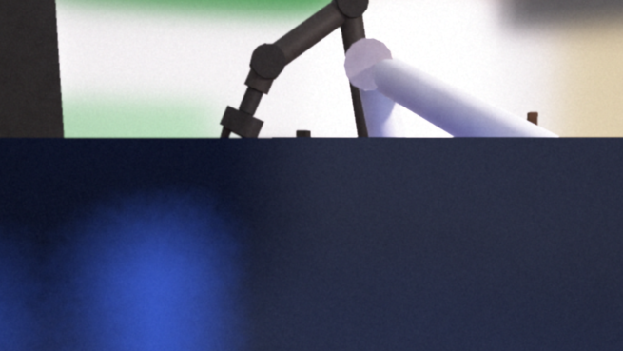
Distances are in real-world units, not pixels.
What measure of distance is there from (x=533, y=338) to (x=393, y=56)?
43.6cm

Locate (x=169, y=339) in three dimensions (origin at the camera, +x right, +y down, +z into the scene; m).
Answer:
(-0.104, 0.121, 0.366)

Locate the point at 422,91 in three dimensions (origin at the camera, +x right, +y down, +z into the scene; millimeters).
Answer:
(135, -101, 575)

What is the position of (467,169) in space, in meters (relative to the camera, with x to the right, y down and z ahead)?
(0.101, -0.004, 0.305)

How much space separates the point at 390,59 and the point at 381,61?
12 mm

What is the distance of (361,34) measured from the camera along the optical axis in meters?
1.232

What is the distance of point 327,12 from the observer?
120.8 cm

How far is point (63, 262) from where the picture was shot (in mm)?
381

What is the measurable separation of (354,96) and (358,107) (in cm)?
2.9

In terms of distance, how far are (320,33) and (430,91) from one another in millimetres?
699

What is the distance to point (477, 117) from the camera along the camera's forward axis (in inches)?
20.13

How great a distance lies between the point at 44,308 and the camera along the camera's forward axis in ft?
1.276

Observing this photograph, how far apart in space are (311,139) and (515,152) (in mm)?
133

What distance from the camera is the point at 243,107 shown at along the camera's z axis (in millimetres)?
1197

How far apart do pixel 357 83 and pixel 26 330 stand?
45.8 cm

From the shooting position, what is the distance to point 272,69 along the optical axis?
117.0 cm

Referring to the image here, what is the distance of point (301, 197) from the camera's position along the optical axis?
0.333 meters

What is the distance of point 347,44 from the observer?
123.7cm
